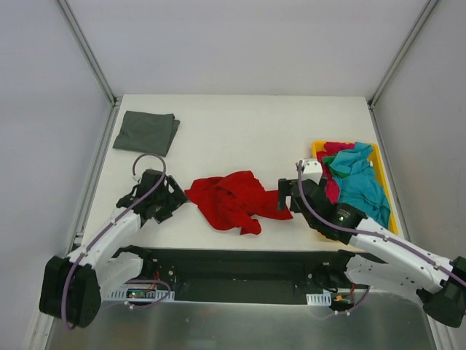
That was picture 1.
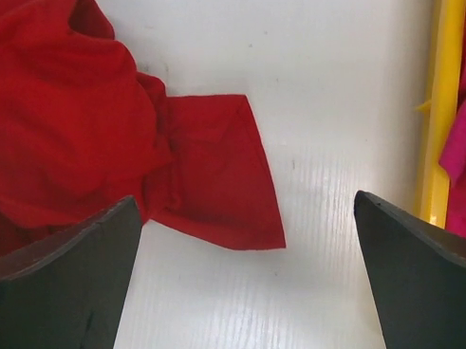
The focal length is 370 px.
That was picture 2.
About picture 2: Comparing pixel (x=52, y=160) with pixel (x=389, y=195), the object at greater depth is pixel (x=389, y=195).
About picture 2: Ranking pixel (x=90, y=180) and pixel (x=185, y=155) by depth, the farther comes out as pixel (x=185, y=155).
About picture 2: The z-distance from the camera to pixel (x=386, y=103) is 11 inches.
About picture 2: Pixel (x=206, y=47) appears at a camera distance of 12 inches.
